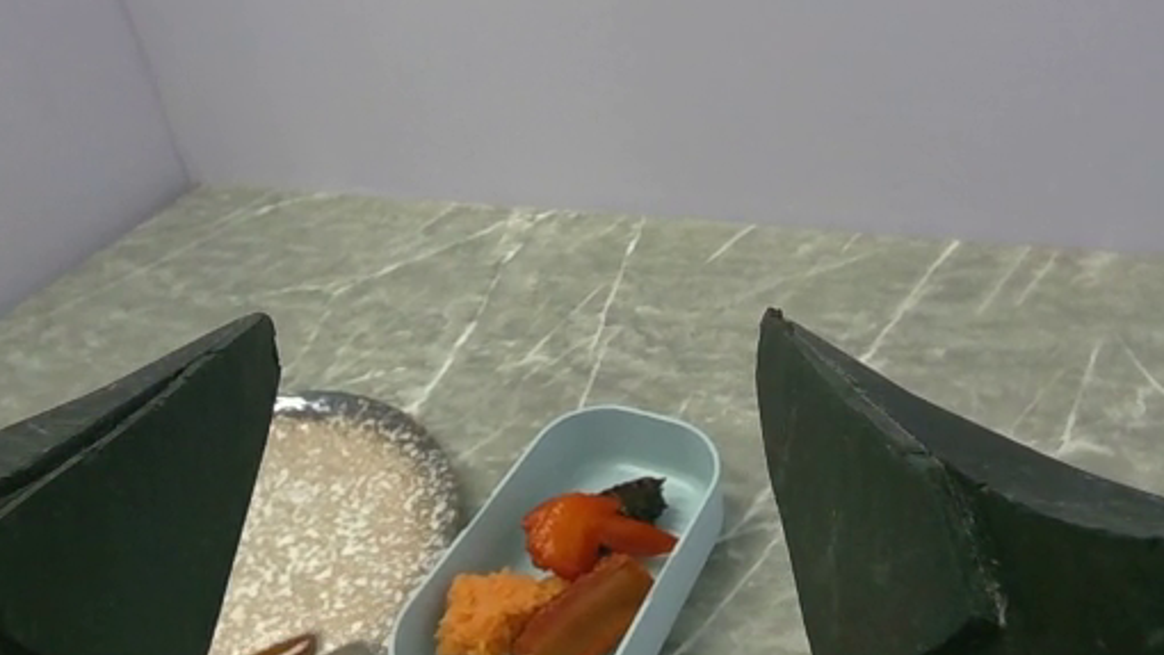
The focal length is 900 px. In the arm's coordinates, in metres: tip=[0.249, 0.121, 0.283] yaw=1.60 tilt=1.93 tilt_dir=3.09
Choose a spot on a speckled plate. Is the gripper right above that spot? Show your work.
Speckled plate: at (354, 516)
Going straight down, the gripper lands: below the picture
Gap right in the picture ≈ -0.159 m
Gap up in the picture ≈ 0.240 m
Picture right, in the arm's axes = (cos(yaw), sin(yaw)) = (cos(1.60), sin(1.60)) = (-0.029, 1.000)
Picture up, in the arm's axes = (-sin(yaw), cos(yaw)) = (-1.000, -0.029)
Move = gap right · picture right + gap up · picture up = -0.159 · (-0.029, 1.000) + 0.240 · (-1.000, -0.029) = (-0.235, -0.166) m
Goal = tip + move = (0.249, 0.121) + (-0.235, -0.166) = (0.014, -0.045) m
Distance to move = √((-0.235)² + (-0.166)²) = 0.288 m
Lined up (within 0.02 m)? 0.288 ≥ 0.02, so no
